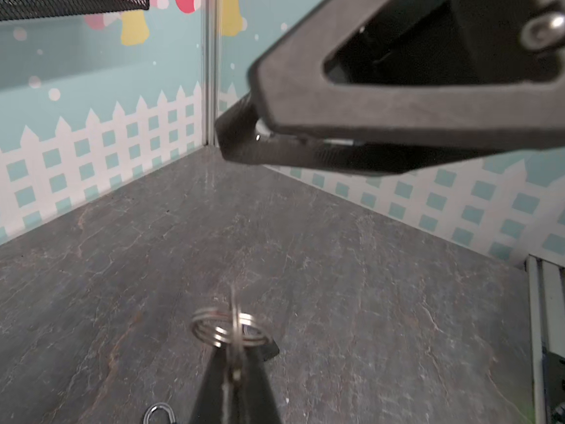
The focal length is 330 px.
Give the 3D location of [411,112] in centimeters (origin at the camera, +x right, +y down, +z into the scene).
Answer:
(2.7, -2.0, 7.3)

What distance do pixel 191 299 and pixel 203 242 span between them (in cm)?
11.8

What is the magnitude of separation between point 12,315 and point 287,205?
486mm

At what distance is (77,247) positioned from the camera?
507 millimetres

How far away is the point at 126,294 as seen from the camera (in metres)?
0.456

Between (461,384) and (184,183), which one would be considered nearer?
(461,384)

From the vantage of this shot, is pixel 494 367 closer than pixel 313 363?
No

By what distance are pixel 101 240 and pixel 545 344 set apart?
654 millimetres

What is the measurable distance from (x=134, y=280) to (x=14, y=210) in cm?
27.8

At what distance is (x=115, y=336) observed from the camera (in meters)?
0.406

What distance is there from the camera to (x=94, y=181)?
64.7 centimetres

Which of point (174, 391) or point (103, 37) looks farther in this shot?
point (103, 37)

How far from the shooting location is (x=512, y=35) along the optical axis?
3.15 inches

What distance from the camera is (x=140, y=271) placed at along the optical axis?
0.491 m

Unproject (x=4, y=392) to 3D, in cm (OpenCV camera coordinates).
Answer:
(-30.1, 18.2, 33.4)

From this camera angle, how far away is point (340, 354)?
1.458 feet

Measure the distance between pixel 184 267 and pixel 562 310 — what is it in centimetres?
55.5

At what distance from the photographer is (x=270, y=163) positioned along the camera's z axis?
4.77 inches

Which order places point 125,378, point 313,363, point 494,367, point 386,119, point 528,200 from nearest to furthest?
1. point 386,119
2. point 125,378
3. point 313,363
4. point 494,367
5. point 528,200

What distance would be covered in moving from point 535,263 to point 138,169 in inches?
31.03

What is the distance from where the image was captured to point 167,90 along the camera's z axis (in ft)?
2.402

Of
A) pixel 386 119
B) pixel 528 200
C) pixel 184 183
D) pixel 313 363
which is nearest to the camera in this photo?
pixel 386 119

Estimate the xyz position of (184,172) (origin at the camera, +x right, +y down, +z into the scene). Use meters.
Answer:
(-0.231, -0.087, 0.736)
